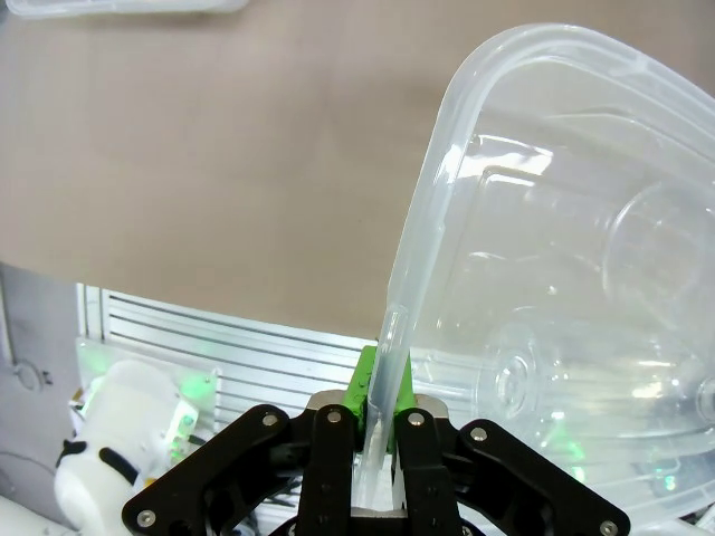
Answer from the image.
How far does the point at column 111, row 385 lie from the point of view of this shot (inches)?
19.7
The point at column 384, row 297 closer than the point at column 36, row 367?
yes
Work out how far the point at column 118, row 232 is from the camera's viewpoint. In inches, please.
13.2
